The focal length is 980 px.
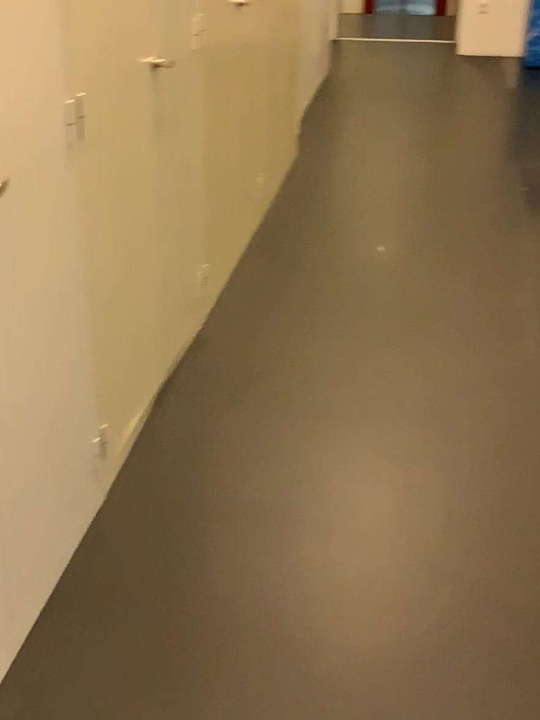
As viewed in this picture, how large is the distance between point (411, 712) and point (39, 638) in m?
0.76

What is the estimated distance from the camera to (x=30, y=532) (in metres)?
1.99

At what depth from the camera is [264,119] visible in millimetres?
4120

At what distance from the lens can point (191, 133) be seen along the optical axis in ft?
9.58

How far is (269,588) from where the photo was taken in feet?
7.07

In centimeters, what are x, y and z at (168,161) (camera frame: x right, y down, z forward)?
(-29, -56, 271)

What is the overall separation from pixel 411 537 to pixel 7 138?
1285mm

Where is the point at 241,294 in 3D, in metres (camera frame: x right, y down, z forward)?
(-0.10, -0.23, 3.46)

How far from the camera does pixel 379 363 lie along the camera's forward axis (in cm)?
303

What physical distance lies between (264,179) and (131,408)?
186cm

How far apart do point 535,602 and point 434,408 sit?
0.78 meters

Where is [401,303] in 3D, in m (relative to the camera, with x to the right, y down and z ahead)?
(0.46, -0.20, 3.42)

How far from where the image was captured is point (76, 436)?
2.20m

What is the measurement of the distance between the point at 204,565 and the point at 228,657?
0.93 feet

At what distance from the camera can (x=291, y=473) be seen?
2529mm

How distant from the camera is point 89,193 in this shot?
2102 millimetres

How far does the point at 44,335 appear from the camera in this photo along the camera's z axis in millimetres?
1943
